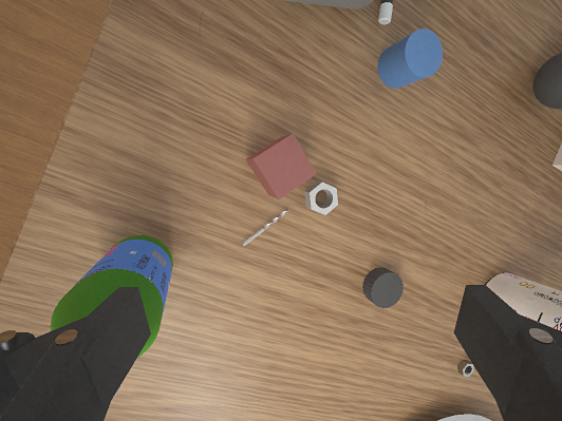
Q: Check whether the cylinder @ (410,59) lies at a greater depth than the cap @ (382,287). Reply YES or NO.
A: NO
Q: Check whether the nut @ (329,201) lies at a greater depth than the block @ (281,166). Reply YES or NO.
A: YES
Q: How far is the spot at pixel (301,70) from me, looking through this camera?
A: ~26.3 cm
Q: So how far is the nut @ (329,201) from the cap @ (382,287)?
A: ~10.2 cm
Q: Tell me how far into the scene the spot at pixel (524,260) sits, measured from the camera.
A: ~36.5 cm
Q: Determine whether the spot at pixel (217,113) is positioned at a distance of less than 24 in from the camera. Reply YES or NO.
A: YES
